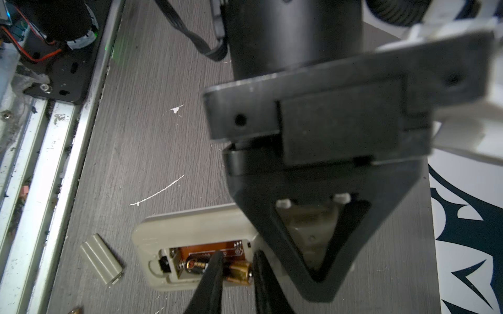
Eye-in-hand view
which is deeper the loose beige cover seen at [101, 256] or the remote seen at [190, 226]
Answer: the loose beige cover
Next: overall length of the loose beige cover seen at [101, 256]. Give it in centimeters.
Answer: 6.0 centimetres
